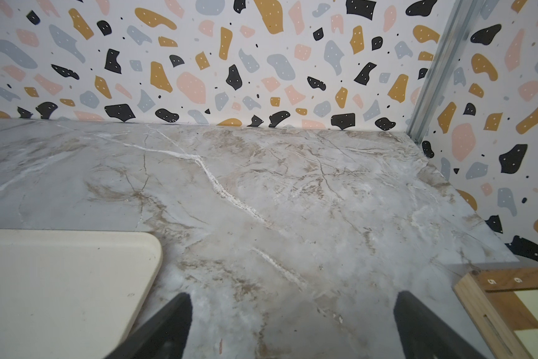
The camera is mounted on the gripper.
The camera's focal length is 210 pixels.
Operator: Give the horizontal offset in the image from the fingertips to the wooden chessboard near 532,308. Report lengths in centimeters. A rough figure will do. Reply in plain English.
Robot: Relative to the jaws, the side-to-side position of the wooden chessboard near 532,308 is 18 cm to the right.
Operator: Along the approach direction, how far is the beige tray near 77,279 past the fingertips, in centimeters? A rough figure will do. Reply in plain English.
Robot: The approach depth from the fingertips to the beige tray near 77,279 is about 7 cm.
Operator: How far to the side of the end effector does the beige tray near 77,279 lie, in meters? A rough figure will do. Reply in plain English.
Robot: The off-center distance of the beige tray near 77,279 from the gripper centerline is 0.20 m to the left.
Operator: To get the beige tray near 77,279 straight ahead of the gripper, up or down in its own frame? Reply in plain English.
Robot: To aim directly at the beige tray near 77,279, the end effector must shift, in its own frame, down.
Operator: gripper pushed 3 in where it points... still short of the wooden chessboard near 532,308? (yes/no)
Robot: No
